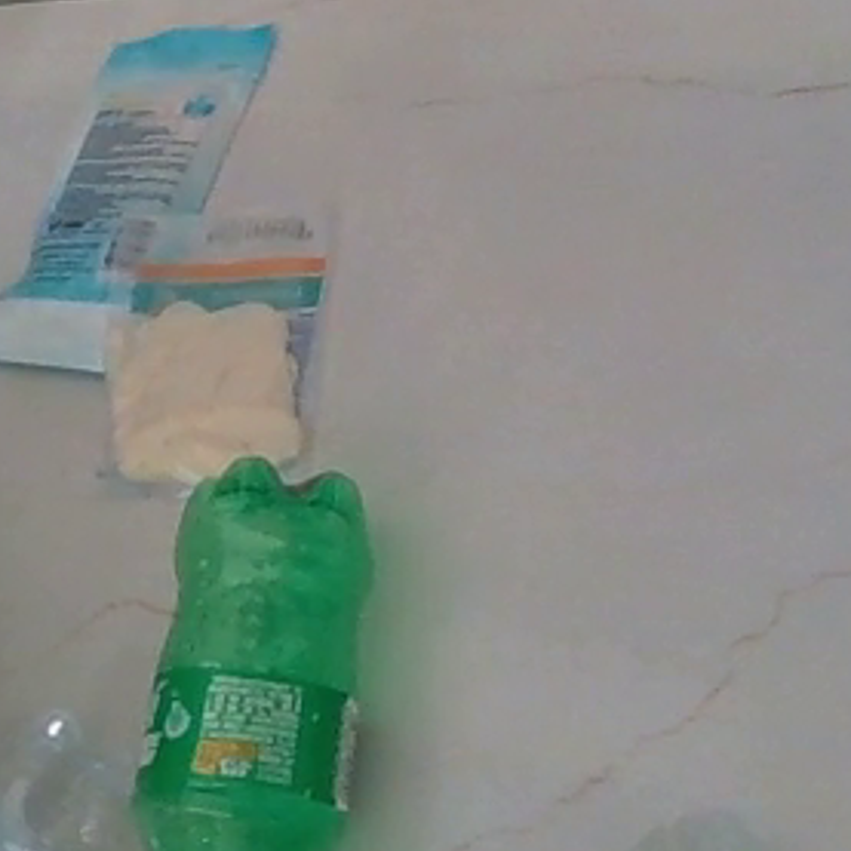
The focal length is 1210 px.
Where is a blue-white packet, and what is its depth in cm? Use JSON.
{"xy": [170, 99], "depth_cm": 53.0}
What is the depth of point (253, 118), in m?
0.515
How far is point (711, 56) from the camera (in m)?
0.423
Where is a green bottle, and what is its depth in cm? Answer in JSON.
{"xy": [253, 723], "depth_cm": 32.6}
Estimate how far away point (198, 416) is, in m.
0.440
